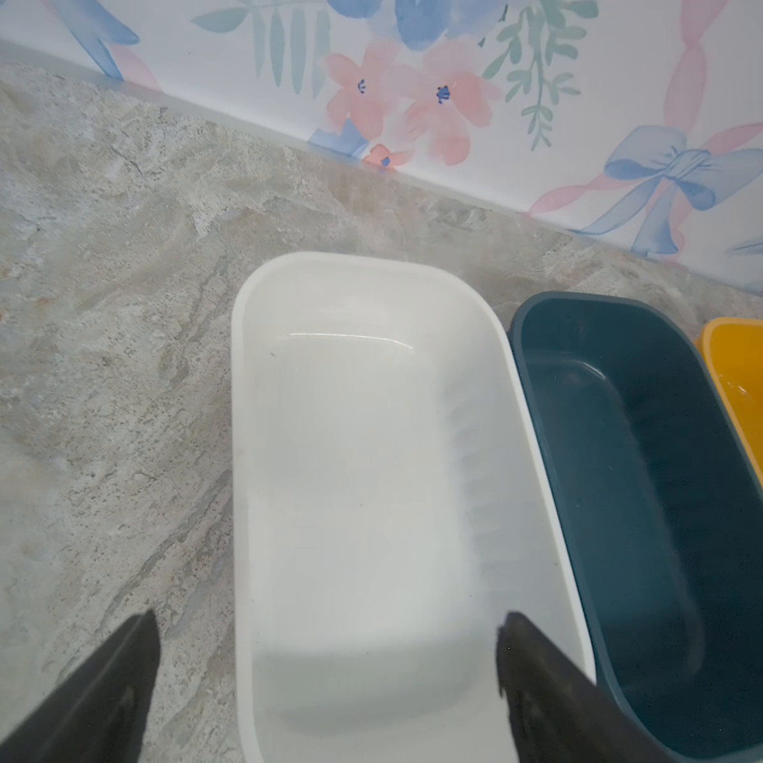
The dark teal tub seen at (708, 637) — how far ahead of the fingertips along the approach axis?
about 12.0 centimeters
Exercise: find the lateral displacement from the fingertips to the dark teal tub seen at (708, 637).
25.4 centimeters right
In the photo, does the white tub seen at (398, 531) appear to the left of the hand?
no
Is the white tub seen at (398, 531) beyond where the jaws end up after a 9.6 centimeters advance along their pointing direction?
yes
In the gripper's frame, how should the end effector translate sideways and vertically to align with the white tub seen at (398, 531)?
4.5 centimeters right; 10.1 centimeters down
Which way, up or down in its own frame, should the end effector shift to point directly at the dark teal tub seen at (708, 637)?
down
